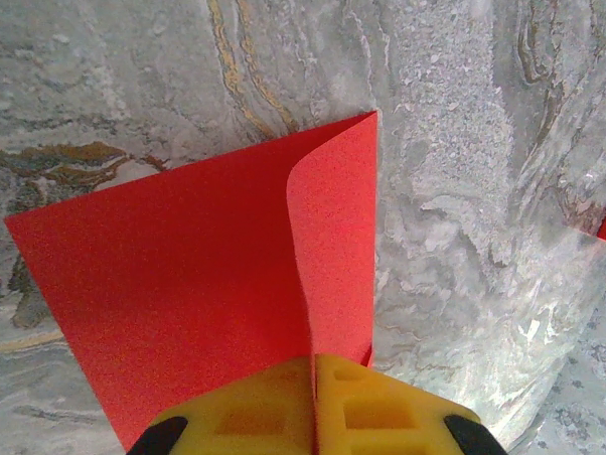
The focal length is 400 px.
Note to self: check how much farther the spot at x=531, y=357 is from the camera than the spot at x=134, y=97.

The spot at x=531, y=357 sits deeper in the scene than the spot at x=134, y=97, by 30.3 cm.

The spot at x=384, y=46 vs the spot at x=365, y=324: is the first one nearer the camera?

Yes.

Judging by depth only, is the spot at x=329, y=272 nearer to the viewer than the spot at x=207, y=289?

No.

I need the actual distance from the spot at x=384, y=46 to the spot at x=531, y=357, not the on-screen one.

As the crow flies, the spot at x=384, y=46 to the spot at x=531, y=357 is 38.1 cm.

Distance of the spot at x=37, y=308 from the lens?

The picture puts the spot at x=37, y=308 at a depth of 8.4 cm.

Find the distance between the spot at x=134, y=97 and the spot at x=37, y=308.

Taking depth into account, the spot at x=134, y=97 and the spot at x=37, y=308 are 4.9 cm apart.

